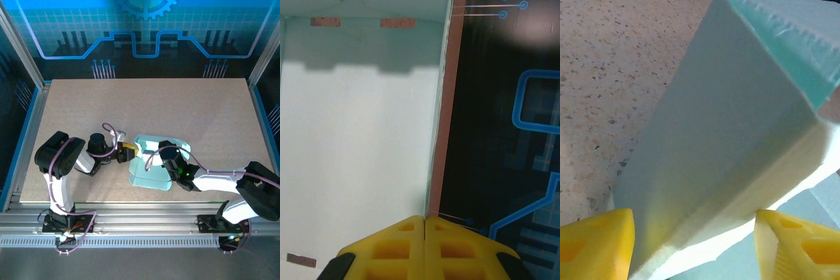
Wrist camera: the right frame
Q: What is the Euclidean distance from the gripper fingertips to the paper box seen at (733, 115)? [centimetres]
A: ~4.3 cm
